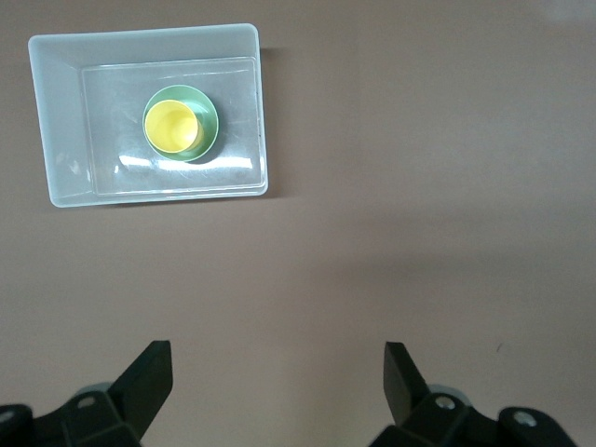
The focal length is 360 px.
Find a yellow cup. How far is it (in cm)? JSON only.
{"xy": [174, 130], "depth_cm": 55.6}
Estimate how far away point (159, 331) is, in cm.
65.2
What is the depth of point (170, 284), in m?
0.642
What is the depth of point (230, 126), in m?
0.613
